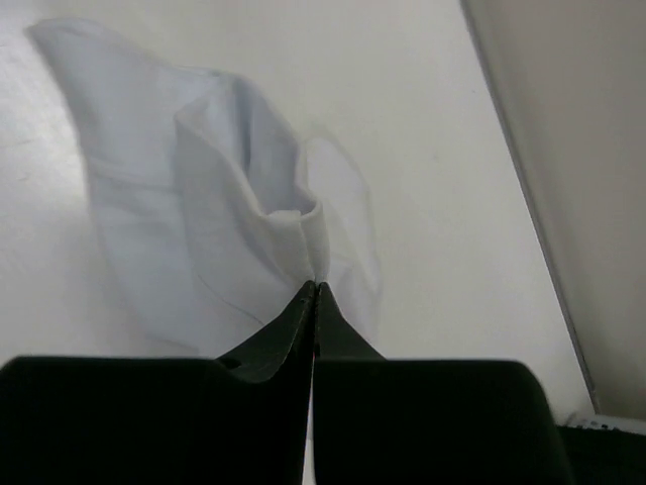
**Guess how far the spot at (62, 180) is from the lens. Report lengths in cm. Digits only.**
24.4

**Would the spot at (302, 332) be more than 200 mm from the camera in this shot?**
nope

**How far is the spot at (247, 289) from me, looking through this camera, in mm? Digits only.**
272

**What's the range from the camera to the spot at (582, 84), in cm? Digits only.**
37.3

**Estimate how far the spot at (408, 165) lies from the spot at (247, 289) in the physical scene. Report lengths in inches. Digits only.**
7.7

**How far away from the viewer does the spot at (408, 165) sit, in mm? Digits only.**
376

